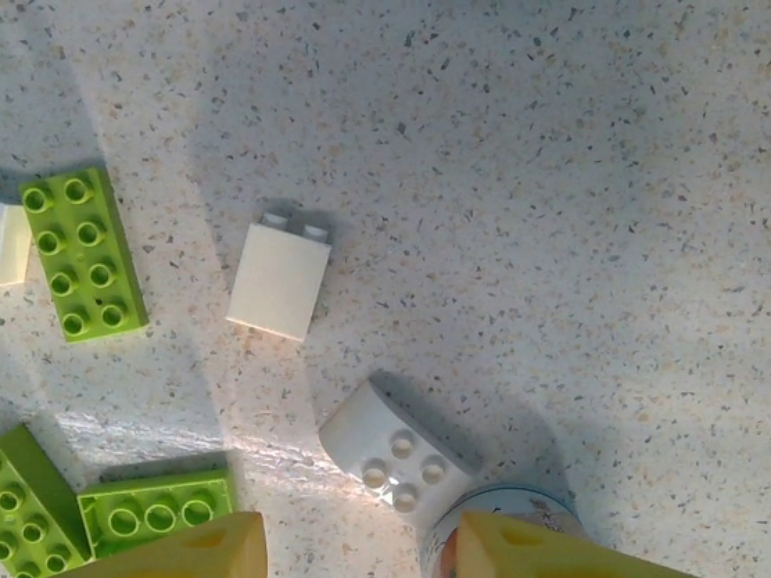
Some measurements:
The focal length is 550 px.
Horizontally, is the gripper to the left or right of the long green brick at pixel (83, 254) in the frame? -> Right.
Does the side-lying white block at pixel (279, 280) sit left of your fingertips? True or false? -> True.
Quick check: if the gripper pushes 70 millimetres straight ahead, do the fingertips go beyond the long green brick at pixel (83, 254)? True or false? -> False.
